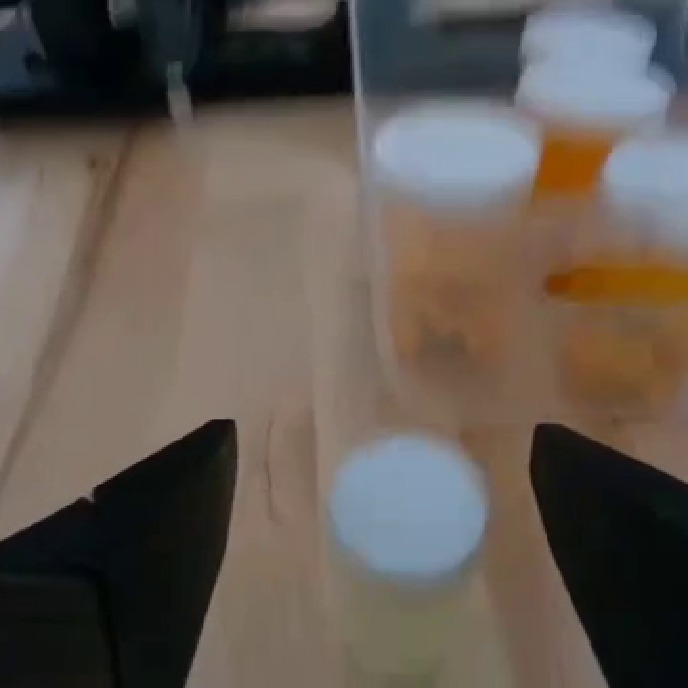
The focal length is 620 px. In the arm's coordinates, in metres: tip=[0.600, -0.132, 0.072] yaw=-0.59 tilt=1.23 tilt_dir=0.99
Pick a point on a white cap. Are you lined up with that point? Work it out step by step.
White cap: at (406, 495)
Spot straight below the gripper: (397, 457)
Offset right in the picture ≈ 0.001 m
Offset up in the picture ≈ -0.008 m
Picture right, in the arm's axes = (cos(yaw), sin(yaw)) = (cos(-0.59), sin(-0.59)) = (0.831, -0.556)
Picture up, in the arm's axes = (-sin(yaw), cos(yaw)) = (0.556, 0.831)
Move = offset right * picture right + offset up * picture up = 0.001 * (0.831, -0.556) + (-0.008) * (0.556, 0.831) = (-0.004, -0.007) m
New position = tip + move = (0.600, -0.132) + (-0.004, -0.007) = (0.596, -0.139) m
Length of the move = sqrt((-0.004)^2 + (-0.007)^2) = 0.008 m
Lined up (within 0.02 m)? 0.008 < 0.02, so yes
